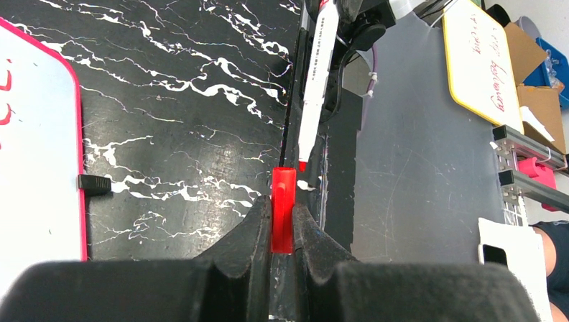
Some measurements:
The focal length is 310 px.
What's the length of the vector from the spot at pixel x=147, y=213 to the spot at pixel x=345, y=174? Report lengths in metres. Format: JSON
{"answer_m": 0.273}

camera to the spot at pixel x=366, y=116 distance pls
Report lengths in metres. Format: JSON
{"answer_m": 0.516}

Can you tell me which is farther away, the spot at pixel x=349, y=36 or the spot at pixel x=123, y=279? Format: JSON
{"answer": "spot at pixel x=349, y=36"}

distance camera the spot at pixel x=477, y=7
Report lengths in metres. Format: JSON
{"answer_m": 0.831}

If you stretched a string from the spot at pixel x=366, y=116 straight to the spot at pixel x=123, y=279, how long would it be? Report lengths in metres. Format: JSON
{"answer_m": 0.515}

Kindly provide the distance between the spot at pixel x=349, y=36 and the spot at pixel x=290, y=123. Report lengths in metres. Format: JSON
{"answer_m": 0.140}

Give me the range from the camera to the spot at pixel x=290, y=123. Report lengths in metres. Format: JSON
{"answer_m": 0.440}

